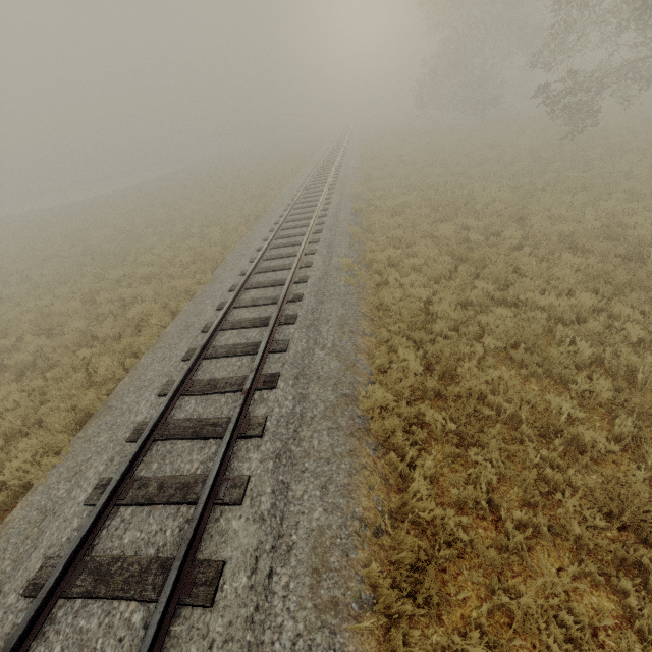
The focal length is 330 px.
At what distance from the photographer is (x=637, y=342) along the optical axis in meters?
6.31

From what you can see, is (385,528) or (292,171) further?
(292,171)

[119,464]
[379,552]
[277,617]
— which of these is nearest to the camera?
[277,617]

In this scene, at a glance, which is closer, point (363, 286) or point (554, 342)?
point (554, 342)

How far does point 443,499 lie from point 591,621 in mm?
1784

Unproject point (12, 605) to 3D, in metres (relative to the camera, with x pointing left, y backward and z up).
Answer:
(3.76, -3.92, -3.36)

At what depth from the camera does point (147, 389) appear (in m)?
7.09

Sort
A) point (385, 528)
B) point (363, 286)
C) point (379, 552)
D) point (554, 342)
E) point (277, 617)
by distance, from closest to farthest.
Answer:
1. point (277, 617)
2. point (379, 552)
3. point (385, 528)
4. point (554, 342)
5. point (363, 286)

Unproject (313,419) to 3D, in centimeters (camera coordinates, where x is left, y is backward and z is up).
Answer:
(22, -562, -161)

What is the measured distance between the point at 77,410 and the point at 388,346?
7153 mm

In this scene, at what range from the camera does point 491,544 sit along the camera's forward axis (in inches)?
158

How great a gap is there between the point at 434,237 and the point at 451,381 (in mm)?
7362

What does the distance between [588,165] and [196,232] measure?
20118 mm

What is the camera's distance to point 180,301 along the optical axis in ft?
36.6

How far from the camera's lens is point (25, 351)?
9562 mm

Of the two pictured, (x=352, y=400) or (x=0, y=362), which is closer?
(x=352, y=400)

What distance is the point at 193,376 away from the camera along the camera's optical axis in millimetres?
6949

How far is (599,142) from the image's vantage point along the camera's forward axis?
60.5 ft

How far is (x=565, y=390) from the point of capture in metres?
5.53

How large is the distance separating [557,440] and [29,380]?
12.2m

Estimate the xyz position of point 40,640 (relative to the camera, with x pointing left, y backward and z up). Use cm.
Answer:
(313, -357, -345)

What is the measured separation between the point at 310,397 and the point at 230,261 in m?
8.54
